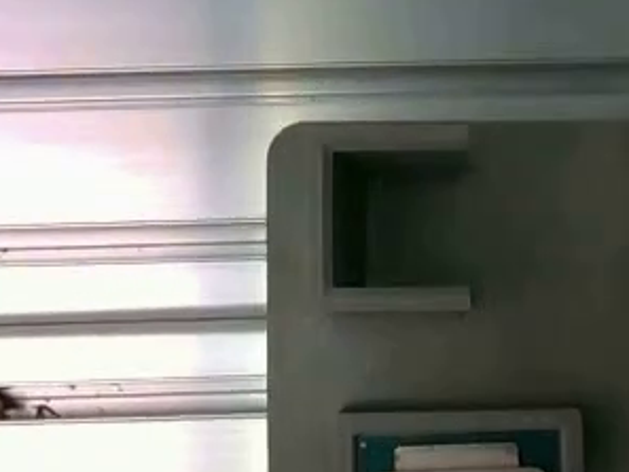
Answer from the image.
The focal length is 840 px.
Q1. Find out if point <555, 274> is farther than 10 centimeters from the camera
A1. Yes

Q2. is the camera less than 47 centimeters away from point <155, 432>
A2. Yes

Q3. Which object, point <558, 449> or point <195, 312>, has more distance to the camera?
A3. Point <195, 312>

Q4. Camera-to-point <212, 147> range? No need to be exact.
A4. About 22 centimeters

